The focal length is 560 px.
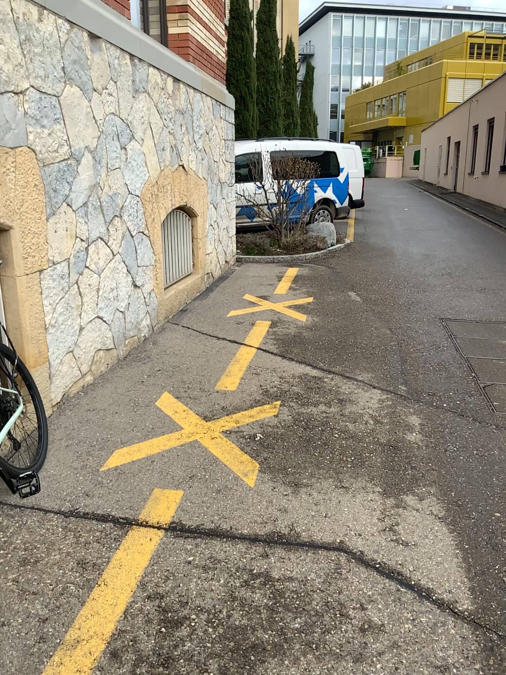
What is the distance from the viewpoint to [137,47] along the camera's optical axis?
4469mm

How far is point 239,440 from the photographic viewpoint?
3150 millimetres

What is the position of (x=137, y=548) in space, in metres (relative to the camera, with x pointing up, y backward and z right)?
(-0.89, -2.28, -0.47)

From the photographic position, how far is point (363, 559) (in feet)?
7.31

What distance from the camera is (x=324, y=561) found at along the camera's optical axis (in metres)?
2.21

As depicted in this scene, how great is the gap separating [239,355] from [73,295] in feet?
4.61

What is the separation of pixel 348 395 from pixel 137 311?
6.52ft

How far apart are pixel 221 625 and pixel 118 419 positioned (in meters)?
1.70

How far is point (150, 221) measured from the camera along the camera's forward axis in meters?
4.88

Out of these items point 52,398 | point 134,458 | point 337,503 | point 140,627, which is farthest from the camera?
point 52,398

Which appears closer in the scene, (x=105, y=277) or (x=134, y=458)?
(x=134, y=458)

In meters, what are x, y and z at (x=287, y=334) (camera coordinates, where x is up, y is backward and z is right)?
(-0.04, -4.97, 0.31)

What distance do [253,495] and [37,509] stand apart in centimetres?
98

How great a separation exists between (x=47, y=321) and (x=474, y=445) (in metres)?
2.56

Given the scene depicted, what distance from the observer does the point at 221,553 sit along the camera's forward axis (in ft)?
7.40

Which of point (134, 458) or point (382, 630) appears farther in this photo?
point (134, 458)

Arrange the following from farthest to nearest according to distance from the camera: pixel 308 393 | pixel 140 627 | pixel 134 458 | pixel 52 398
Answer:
pixel 308 393 > pixel 52 398 > pixel 134 458 > pixel 140 627

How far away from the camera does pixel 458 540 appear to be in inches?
92.0

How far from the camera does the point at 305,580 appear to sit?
6.95ft

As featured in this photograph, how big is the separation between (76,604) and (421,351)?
3.46m

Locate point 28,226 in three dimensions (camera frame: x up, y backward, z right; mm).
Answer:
(569, -3092, -1228)

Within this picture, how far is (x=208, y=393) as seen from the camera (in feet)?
12.5

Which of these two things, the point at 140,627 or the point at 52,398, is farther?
the point at 52,398
